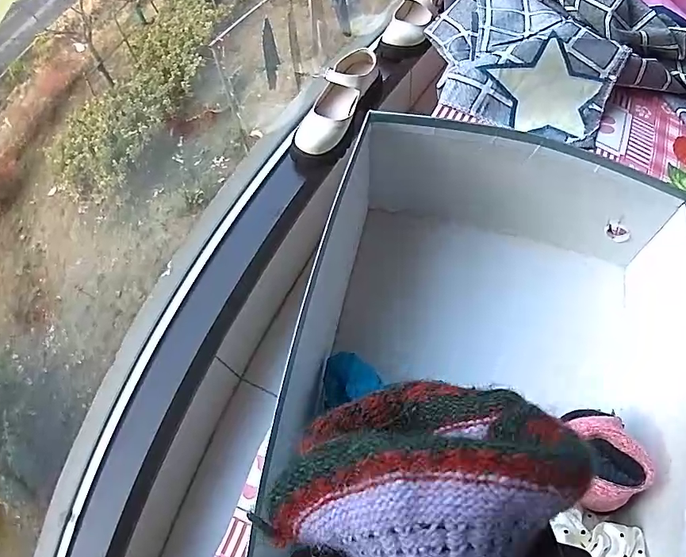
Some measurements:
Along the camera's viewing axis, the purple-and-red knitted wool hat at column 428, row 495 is 6.7 cm out.
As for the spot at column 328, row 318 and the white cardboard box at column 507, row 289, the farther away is the white cardboard box at column 507, row 289.
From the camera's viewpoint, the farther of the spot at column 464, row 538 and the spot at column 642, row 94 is the spot at column 642, row 94.
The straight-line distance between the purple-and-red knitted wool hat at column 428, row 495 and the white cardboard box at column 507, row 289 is 27.2 cm.
